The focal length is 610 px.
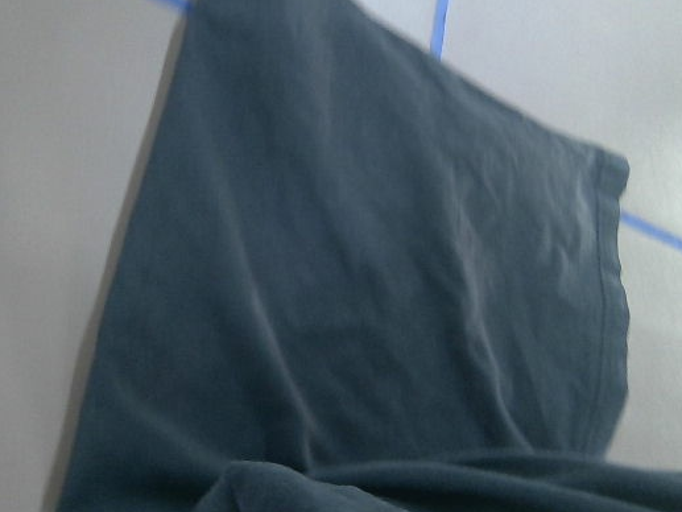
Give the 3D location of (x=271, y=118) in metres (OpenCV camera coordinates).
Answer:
(-0.040, -0.079, 0.347)

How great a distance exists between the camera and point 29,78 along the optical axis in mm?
295

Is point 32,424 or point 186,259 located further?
point 186,259

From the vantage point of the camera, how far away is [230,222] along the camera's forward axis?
32.7 centimetres

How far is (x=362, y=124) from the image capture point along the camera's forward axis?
0.377 m

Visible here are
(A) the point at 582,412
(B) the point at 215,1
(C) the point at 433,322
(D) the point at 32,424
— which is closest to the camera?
(D) the point at 32,424

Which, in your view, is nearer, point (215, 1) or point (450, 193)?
point (215, 1)

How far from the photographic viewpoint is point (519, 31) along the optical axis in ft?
1.570

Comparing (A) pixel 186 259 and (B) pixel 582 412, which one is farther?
(B) pixel 582 412

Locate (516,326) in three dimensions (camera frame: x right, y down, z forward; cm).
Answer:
(11.7, 4.7, 41.5)

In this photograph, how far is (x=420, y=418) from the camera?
0.368m

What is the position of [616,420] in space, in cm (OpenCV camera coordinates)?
(20.2, 12.1, 46.1)

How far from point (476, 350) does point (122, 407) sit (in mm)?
215

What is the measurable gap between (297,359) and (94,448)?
111mm

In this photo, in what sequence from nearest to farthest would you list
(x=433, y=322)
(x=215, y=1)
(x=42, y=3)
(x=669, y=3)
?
(x=42, y=3) < (x=215, y=1) < (x=433, y=322) < (x=669, y=3)

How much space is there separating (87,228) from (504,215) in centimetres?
26.6

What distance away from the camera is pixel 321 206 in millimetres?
356

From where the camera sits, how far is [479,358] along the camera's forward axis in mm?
391

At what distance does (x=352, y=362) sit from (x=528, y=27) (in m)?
0.308

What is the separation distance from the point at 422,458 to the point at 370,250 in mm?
126

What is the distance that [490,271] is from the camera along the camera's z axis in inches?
16.13

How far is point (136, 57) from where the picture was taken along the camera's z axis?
32.3 cm

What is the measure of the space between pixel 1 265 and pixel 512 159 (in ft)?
1.059
